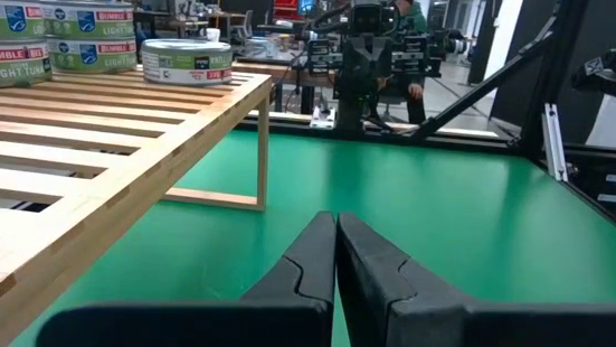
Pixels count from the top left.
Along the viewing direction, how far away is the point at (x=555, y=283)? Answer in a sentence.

It's roughly 36.5 cm from the lens.

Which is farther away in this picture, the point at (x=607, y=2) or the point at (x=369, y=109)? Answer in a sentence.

The point at (x=607, y=2) is farther.

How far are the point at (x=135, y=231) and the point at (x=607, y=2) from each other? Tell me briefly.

Best guess: 313.7 cm.

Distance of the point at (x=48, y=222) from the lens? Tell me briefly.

Around 11.8 cm.

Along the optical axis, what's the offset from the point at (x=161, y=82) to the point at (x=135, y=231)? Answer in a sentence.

The gap is 8.1 cm.

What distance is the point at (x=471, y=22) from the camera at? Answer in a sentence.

Its depth is about 392.4 cm.

